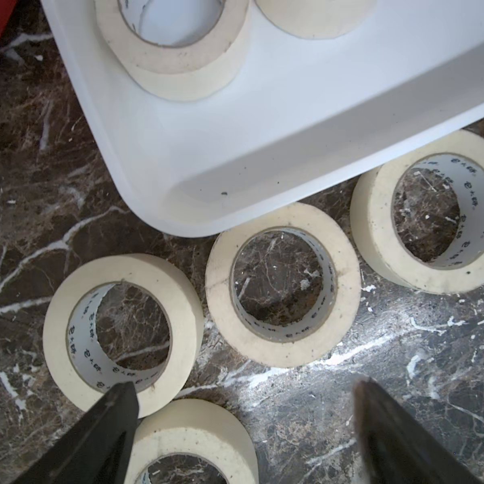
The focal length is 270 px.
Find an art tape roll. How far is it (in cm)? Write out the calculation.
Position in the image: (82, 368)
Edges: (44, 324), (201, 342)
Span in pixels = √((201 - 44)² + (342 - 324)²) = 158 px
Actual span ≈ 11.8 cm
Depth = focal length × actual span / span in pixels = 270 × 11.8 / 158 = 20.2 cm
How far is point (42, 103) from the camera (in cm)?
23.9
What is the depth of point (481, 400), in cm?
23.6
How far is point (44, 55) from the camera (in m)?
0.239
